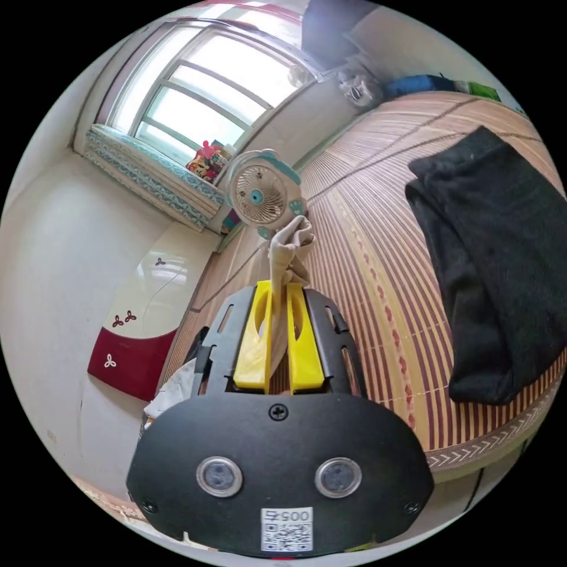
[request] From the camera's point of view, which is nearer: pixel (202,255) or pixel (217,422)?
[reply] The closer one is pixel (217,422).
[request] How far back from the lens is pixel (156,267)?
[reply] I'd estimate 113.4 centimetres.
[request] Is pixel (257,144) nearer than 48 centimetres to the camera or not? Return a boolean.
[reply] False
[request] which is deeper pixel (173,247) or pixel (410,194)
[reply] Pixel (173,247) is further.
[request] Pixel (400,257) — depth?
[reply] Close to 21.2 centimetres.
